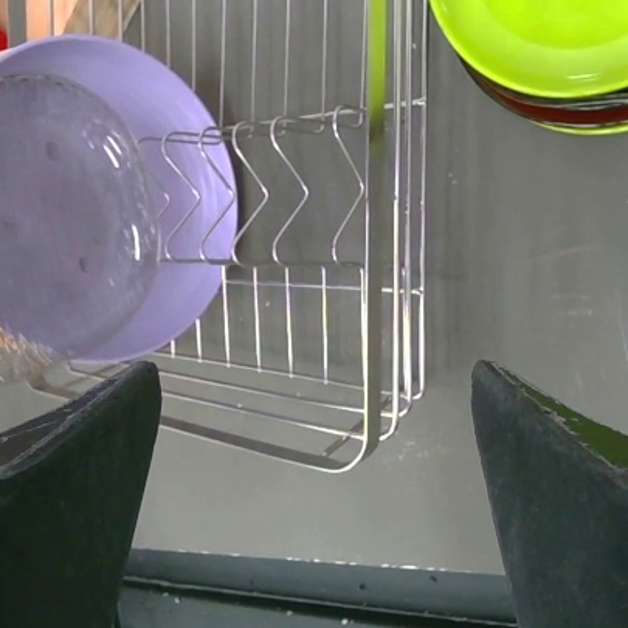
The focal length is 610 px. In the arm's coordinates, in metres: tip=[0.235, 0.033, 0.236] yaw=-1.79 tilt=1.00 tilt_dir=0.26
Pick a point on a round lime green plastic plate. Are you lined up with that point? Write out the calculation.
Round lime green plastic plate: pixel (563, 5)
Where the gripper would land if lowered vertically: (560, 319)
Gap right in the image ≈ 0.013 m
Gap up in the image ≈ 0.150 m
Image right, in the arm's axes = (cos(yaw), sin(yaw)) = (cos(-1.79), sin(-1.79)) = (-0.217, -0.976)
Image up, in the arm's axes = (-sin(yaw), cos(yaw)) = (0.976, -0.217)
Move = gap right × image right + gap up × image up = 0.013 × (-0.217, -0.976) + 0.150 × (0.976, -0.217) = (0.144, -0.045) m
Target = tip + move = (0.235, 0.033) + (0.144, -0.045) = (0.379, -0.012) m
Distance to move = √(0.144² + (-0.045)²) = 0.151 m
Lined up (within 0.02 m)? 0.151 ≥ 0.02, so no
